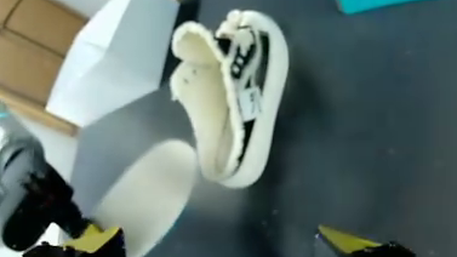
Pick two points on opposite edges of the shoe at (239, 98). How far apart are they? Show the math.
Actual size: about 13.5 cm
Endpoints: (174, 96), (281, 100)
Size in the image = sqrt((281 - 174)^2 + (100 - 96)^2) = 107 px
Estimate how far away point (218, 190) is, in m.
0.341
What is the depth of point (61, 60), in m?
1.304
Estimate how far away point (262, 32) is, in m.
0.323
